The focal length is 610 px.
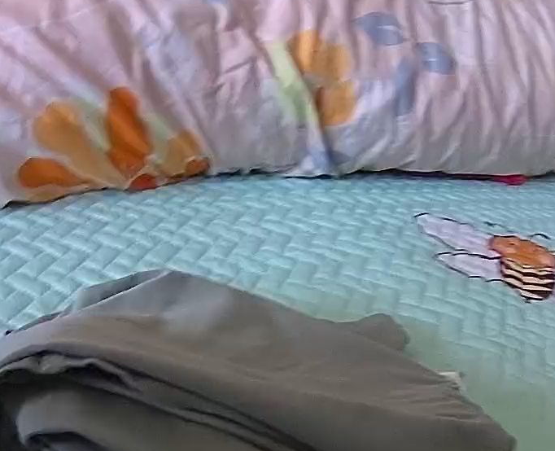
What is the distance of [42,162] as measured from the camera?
0.431 metres

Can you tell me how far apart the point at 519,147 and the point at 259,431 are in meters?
0.568

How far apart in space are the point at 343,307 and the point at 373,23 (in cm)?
30.9

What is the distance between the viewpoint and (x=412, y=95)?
56.3cm

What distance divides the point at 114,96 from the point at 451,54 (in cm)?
33.3

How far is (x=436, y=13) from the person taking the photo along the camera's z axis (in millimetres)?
587

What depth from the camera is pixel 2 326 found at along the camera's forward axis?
31.0 centimetres

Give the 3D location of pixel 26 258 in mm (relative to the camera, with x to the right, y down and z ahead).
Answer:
(-165, 17, 377)

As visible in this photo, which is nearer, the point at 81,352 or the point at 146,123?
the point at 81,352

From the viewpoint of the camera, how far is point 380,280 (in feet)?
1.339

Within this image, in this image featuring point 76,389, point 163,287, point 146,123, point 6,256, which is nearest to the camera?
point 76,389

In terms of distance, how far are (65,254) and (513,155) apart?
1.593 feet

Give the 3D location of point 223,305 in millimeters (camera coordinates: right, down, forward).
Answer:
(-24, 36, 272)

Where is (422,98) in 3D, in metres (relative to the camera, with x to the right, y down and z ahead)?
(0.138, -0.126, 0.567)

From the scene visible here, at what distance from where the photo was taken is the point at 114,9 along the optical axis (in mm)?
446

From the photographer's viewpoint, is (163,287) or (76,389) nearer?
(76,389)

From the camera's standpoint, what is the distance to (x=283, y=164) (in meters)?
0.555

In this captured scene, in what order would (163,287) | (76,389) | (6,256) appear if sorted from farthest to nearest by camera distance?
(6,256) > (163,287) > (76,389)

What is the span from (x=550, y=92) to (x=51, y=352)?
63.4 cm

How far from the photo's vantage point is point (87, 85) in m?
0.436

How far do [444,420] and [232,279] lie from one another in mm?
215

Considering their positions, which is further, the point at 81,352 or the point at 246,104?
the point at 246,104

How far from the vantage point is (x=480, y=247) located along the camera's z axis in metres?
0.488
